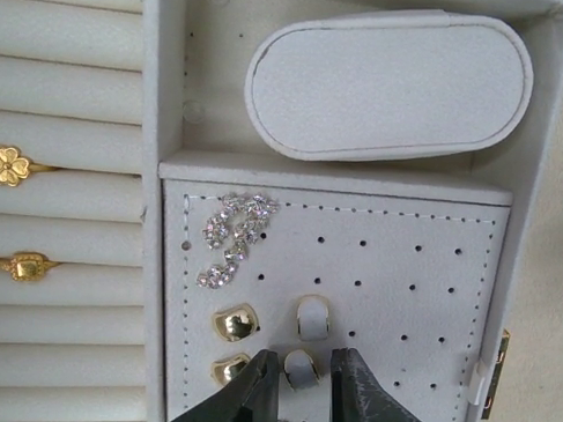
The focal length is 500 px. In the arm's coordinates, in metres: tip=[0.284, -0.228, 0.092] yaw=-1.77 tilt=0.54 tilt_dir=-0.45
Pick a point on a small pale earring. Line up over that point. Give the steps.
Small pale earring: at (301, 371)
Spot straight below the gripper: (311, 356)
Offset right in the picture ≈ -0.003 m
Offset up in the picture ≈ -0.004 m
Picture right, in the arm's axes = (cos(yaw), sin(yaw)) = (cos(-1.77), sin(-1.77)) = (-0.198, -0.980)
Picture up, in the arm's axes = (-sin(yaw), cos(yaw)) = (0.980, -0.198)
Move = offset right × picture right + offset up × picture up = -0.003 × (-0.198, -0.980) + (-0.004) × (0.980, -0.198) = (-0.003, 0.004) m
Target = tip + move = (0.284, -0.228) + (-0.003, 0.004) = (0.281, -0.224) m
Distance to move = √((-0.003)² + 0.004²) = 0.005 m
Lined up already (within 0.02 m)? 0.005 < 0.02, so yes
